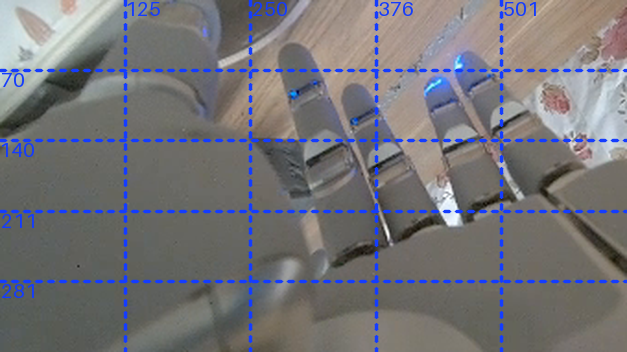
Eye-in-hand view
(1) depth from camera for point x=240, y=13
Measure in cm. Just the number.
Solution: 18.8
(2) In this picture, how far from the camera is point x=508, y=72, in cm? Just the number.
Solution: 42.0
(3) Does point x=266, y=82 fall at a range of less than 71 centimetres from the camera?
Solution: yep
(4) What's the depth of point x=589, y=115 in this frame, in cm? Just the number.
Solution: 43.6
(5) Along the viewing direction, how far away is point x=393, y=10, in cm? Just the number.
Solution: 27.1
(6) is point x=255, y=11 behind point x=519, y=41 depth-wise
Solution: nope
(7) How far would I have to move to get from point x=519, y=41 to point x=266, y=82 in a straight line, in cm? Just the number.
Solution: 26.0
